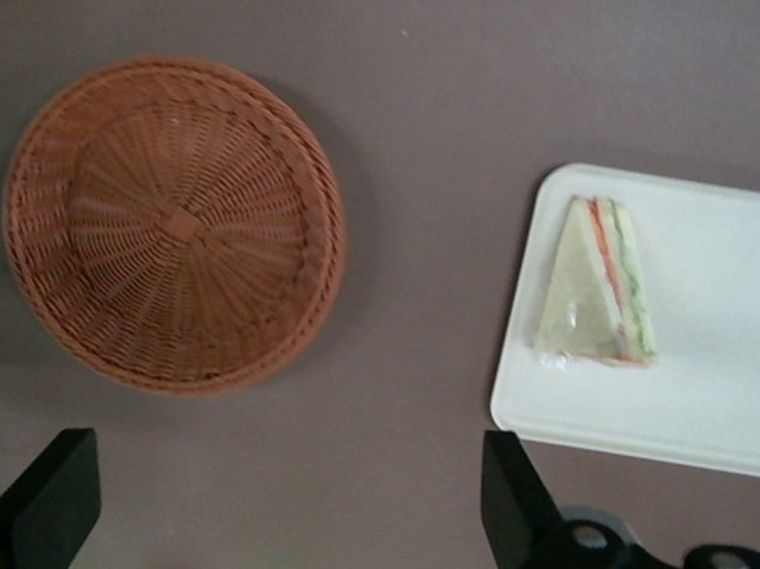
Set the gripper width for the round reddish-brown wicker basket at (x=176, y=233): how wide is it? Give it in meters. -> Approx. 0.292 m.
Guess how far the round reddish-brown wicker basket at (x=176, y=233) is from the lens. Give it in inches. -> Approx. 23.4 in.
